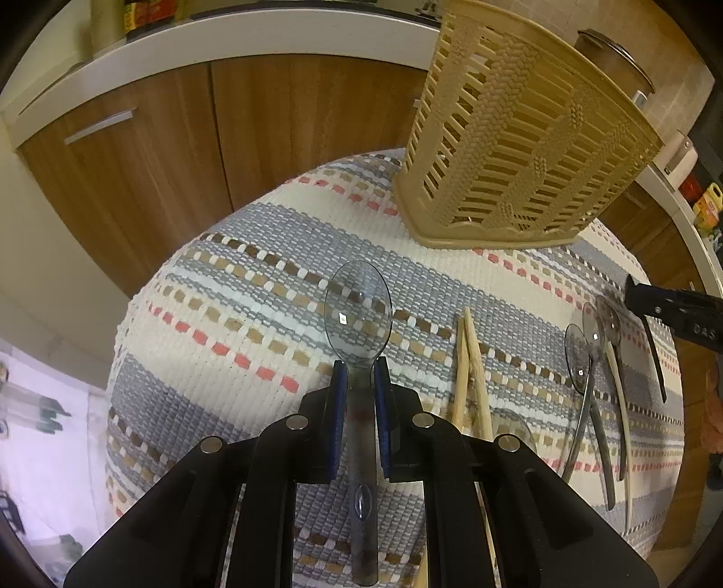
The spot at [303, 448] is 0.05 m above the table.
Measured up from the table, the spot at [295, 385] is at 0.00 m.
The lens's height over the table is 0.13 m.
